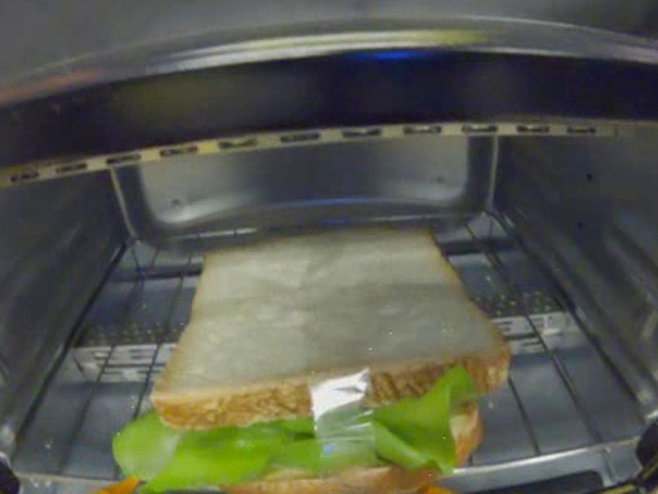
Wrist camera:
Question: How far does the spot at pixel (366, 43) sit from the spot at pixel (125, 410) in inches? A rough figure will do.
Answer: Around 7 inches.

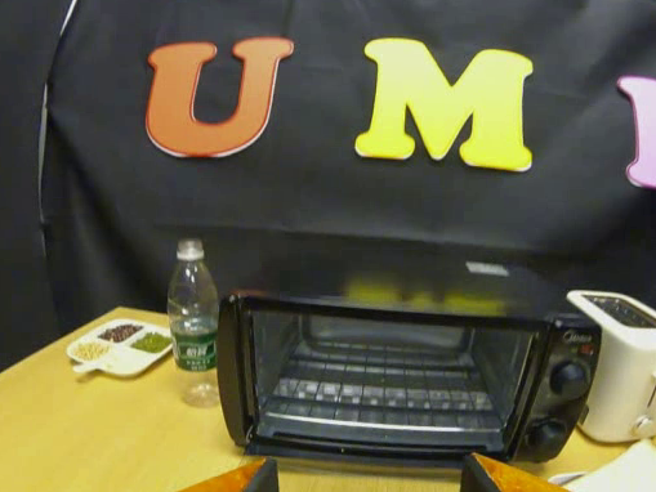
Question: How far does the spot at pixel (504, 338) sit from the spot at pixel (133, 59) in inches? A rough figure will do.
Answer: Around 36 inches.

